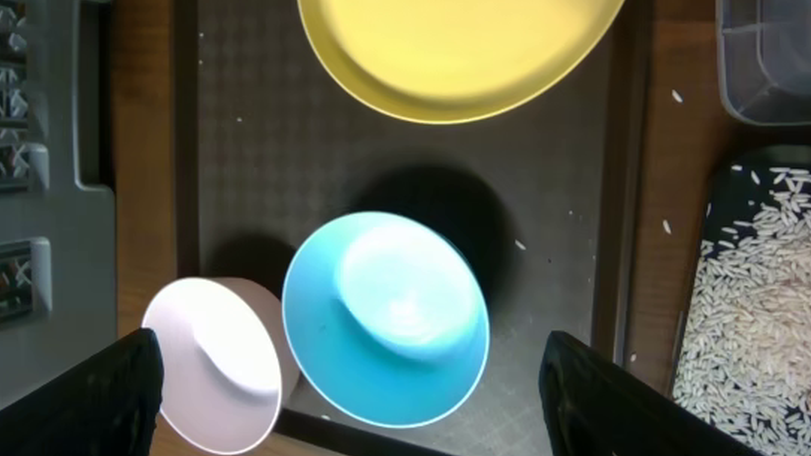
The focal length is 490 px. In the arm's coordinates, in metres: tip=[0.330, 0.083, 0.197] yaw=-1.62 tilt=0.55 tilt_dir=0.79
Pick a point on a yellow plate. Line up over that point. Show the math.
Yellow plate: at (457, 15)
Spot straight below the gripper: (493, 233)
Error right in the image ≈ -0.022 m
Error up in the image ≈ 0.124 m
Image right, in the arm's axes = (cos(yaw), sin(yaw)) = (cos(-1.62), sin(-1.62)) = (-0.049, -0.999)
Image up, in the arm's axes = (-sin(yaw), cos(yaw)) = (0.999, -0.049)
Move = error right × image right + error up × image up = -0.022 × (-0.049, -0.999) + 0.124 × (0.999, -0.049) = (0.125, 0.016) m
New position = tip + move = (0.330, 0.083) + (0.125, 0.016) = (0.455, 0.099) m
Length of the move = √(0.125² + 0.016²) = 0.126 m
Lined up before moving (within 0.02 m)? 0.126 ≥ 0.02, so no
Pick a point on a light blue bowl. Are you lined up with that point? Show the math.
Light blue bowl: at (384, 304)
Spot straight below the gripper: (493, 233)
Error right in the image ≈ -0.067 m
Error up in the image ≈ -0.050 m
Image right, in the arm's axes = (cos(yaw), sin(yaw)) = (cos(-1.62), sin(-1.62)) = (-0.049, -0.999)
Image up, in the arm's axes = (-sin(yaw), cos(yaw)) = (0.999, -0.049)
Move = error right × image right + error up × image up = -0.067 × (-0.049, -0.999) + (-0.050) × (0.999, -0.049) = (-0.047, 0.069) m
New position = tip + move = (0.330, 0.083) + (-0.047, 0.069) = (0.283, 0.152) m
Length of the move = √((-0.047)² + 0.069²) = 0.083 m
Lined up (within 0.02 m)? 0.083 ≥ 0.02, so no
